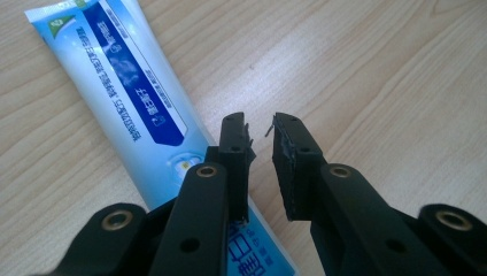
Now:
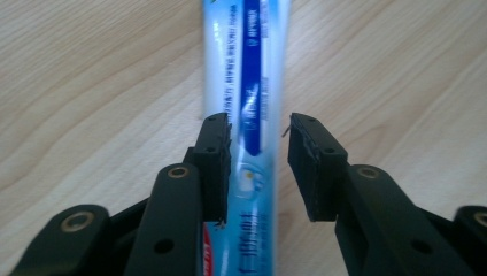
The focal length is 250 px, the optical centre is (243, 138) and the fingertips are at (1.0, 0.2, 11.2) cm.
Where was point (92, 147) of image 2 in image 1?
out of view
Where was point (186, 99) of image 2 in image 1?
[67, 129]
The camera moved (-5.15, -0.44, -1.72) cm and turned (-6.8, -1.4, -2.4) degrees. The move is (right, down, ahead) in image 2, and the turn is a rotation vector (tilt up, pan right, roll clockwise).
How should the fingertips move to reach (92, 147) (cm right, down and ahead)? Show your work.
Match in image 1: out of view, so can't triangulate
Depth by eye ≈ 14.1 cm
Right of the camera = (x - centre x) × depth / focal length = (92 - 243) × 14.1 / 250 = -8.5 cm
Down from the camera = (y - centre y) × depth / focal length = (147 - 138) × 14.1 / 250 = 0.5 cm
From the fingertips = (right, down, depth) - fingertips = (-8.5, 0.5, 14.1) - (1.0, 0.2, 11.2) = (-9.5, 0.3, 2.9) cm
Between the fingers? no
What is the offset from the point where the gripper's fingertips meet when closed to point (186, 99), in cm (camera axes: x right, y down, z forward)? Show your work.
Match in image 1: (67, 129)
Lens distortion: small
With the camera's turn undone = (67, 129) rotated by (6.8, 1.4, 2.4) degrees = (75, 92)
Parallax in x = 75 - 186 = -111 px
Pixels from centre = 75 - 243 = -168 px
Depth = (focal length × move right - pixels from centre × move ahead) / parallax = (250 × (-5.15) - (-168) × (-1.72)) / (-111) = (-1287.5 - 288.96) / (-111) = -1576.46 / (-111) = 14.2 cm
Right of the camera = (x - centre x) × depth / focal length = (186 - 243) × 14.2 / 250 = -3.2 cm
Down from the camera = (y - centre y) × depth / focal length = (99 - 138) × 14.2 / 250 = -2.2 cm
From the fingertips = (right, down, depth) - fingertips = (-3.2, -2.2, 14.2) - (1.0, 0.2, 11.2) = (-4.2, -2.4, 3.0) cm
Between the fingers? no
